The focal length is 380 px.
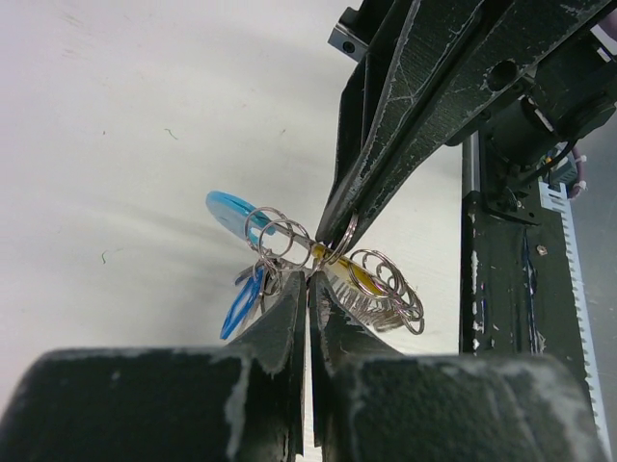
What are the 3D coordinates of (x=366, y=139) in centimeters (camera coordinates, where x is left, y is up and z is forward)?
(-2.0, 3.5, 14.4)

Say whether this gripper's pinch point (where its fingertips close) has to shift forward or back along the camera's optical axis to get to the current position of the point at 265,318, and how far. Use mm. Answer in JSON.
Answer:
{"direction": "back", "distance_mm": 53}

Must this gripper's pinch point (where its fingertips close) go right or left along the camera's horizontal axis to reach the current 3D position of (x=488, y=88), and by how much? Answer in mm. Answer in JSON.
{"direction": "right", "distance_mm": 55}

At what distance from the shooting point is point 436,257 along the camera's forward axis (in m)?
0.36

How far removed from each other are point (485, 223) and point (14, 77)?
48.1 cm

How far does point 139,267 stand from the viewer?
29.4 cm

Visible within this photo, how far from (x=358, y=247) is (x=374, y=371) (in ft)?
1.04

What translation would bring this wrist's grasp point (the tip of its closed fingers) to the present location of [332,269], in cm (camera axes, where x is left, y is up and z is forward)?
(-1.0, 0.3, 0.2)

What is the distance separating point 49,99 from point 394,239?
13.66 inches

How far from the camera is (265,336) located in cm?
8.5

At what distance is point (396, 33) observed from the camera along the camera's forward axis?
0.14 meters

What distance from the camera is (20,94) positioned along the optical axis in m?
0.34

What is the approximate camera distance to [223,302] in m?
0.30

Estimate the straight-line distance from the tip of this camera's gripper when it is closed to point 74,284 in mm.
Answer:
218

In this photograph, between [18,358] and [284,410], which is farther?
[18,358]

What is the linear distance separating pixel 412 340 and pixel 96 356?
0.32 meters

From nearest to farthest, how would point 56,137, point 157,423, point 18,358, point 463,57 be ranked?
point 157,423 < point 463,57 < point 18,358 < point 56,137

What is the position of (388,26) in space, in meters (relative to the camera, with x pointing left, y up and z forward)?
(-0.028, 0.079, 0.144)

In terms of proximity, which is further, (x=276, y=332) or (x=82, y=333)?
(x=82, y=333)

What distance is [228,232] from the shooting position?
1.066ft

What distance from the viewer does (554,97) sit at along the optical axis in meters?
0.35

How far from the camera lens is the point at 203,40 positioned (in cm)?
42.4

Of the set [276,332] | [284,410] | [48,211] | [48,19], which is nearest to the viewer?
[284,410]

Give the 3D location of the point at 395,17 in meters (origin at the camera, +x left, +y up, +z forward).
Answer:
(-0.030, 0.079, 0.139)

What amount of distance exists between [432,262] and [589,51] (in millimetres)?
228

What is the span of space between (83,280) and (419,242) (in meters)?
0.29

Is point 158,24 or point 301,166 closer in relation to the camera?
point 301,166
